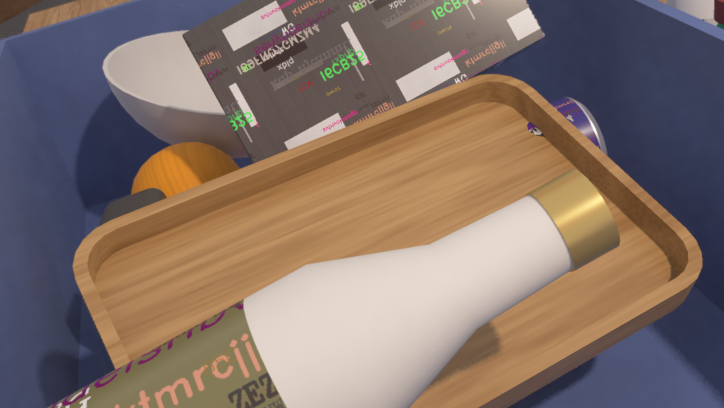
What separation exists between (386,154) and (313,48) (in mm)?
71

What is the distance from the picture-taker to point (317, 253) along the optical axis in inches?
14.92

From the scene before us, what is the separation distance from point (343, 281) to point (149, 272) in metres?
0.149

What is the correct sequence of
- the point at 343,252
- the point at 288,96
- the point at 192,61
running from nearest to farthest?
1. the point at 343,252
2. the point at 288,96
3. the point at 192,61

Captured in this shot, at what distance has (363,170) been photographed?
0.415m

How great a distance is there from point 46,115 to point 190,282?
0.406 m

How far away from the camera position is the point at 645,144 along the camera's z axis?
492mm

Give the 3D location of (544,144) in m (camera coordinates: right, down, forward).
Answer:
(0.097, -0.032, 0.431)

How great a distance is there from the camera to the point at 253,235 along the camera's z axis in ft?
1.263

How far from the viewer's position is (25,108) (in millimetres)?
653

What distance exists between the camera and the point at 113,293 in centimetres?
36.1

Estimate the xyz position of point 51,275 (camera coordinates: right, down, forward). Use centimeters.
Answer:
(-21.7, 5.0, 56.6)

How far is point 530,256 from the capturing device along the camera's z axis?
0.255 m

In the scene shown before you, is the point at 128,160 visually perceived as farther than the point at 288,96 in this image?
Yes

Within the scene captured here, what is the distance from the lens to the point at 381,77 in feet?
1.435

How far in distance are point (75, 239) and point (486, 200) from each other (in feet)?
1.328

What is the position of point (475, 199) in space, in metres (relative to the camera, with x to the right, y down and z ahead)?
(0.056, -0.002, 0.403)

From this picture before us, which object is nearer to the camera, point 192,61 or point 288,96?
point 288,96

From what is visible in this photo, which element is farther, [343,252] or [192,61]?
[192,61]

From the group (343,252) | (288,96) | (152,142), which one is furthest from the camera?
(152,142)

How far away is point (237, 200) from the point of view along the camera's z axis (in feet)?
1.305

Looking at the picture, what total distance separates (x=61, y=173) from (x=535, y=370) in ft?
1.678

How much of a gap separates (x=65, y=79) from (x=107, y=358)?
0.865 feet
